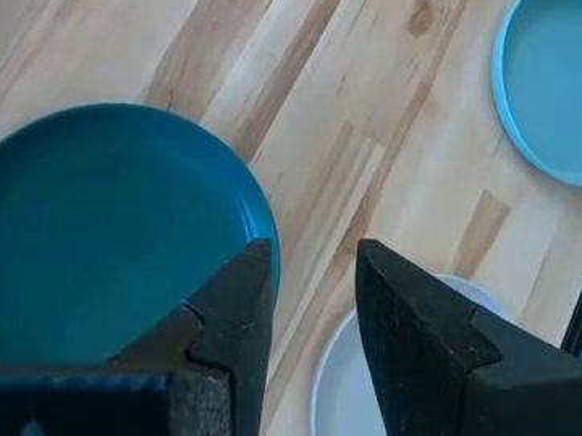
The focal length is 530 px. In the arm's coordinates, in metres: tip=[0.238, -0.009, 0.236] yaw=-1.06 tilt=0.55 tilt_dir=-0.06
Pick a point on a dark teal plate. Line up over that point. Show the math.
Dark teal plate: pixel (91, 241)
Going straight down, the gripper lands at: (172, 240)
Offset right in the picture ~ -0.051 m
Offset up in the picture ~ 0.001 m
Picture right, in the arm's axes = (cos(yaw), sin(yaw)) = (cos(-1.06), sin(-1.06)) = (0.489, -0.872)
Picture up, in the arm's axes = (-sin(yaw), cos(yaw)) = (0.872, 0.489)
Move = offset right * picture right + offset up * picture up = -0.051 * (0.489, -0.872) + 0.001 * (0.872, 0.489) = (-0.024, 0.045) m
Goal = tip + move = (0.238, -0.009) + (-0.024, 0.045) = (0.214, 0.036) m
Distance to move = sqrt((-0.024)**2 + 0.045**2) = 0.051 m
Lined up already (within 0.02 m)? 0.051 >= 0.02, so no
